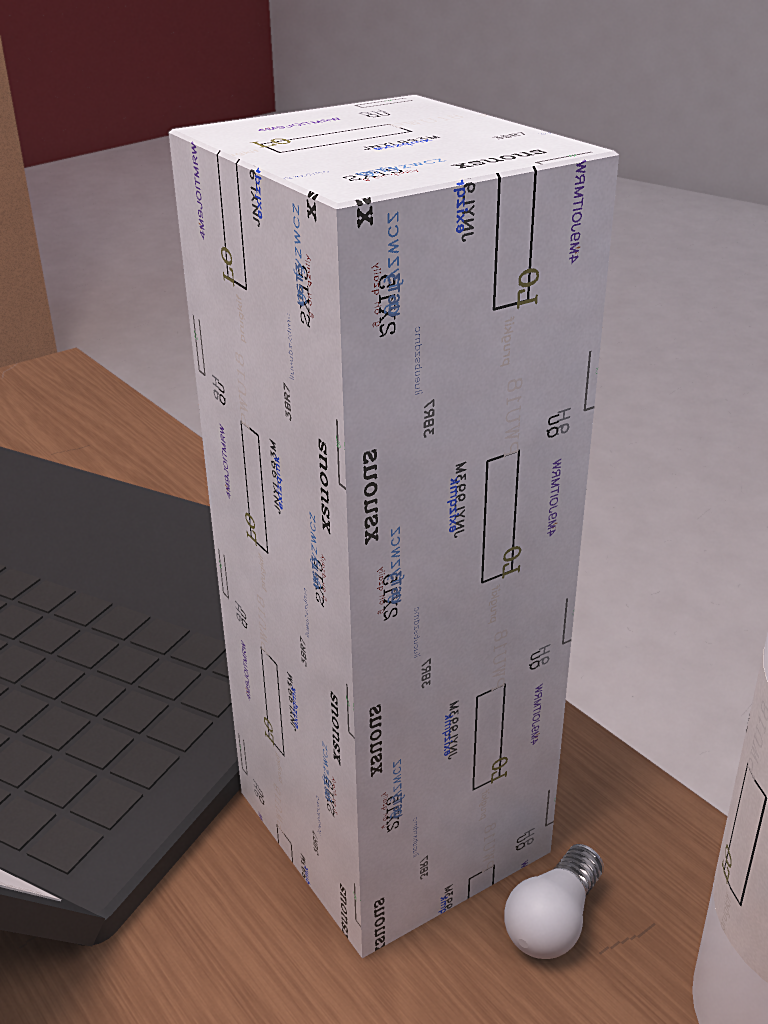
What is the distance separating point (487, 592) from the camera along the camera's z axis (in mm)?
269

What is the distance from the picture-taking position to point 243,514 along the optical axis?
0.285m

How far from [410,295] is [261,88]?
4.574 metres

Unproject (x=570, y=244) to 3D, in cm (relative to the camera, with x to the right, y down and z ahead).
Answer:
(4.0, -5.7, 23.4)

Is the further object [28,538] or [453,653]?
[28,538]

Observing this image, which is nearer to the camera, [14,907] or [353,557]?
[353,557]

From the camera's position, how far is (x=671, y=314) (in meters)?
2.555

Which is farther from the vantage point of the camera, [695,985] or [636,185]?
[636,185]

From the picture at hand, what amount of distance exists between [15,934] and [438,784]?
13.4cm

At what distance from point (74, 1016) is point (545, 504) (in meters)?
0.188

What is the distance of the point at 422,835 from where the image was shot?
29.9cm

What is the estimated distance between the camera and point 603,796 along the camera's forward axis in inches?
14.24

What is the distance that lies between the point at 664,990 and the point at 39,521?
1.068 ft

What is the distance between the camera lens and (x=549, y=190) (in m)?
0.224

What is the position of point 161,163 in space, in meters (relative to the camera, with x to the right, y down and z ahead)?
(-0.778, -1.218, 3.822)

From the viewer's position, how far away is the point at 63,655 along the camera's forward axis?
40.8 centimetres

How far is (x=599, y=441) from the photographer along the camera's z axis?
2.020 m
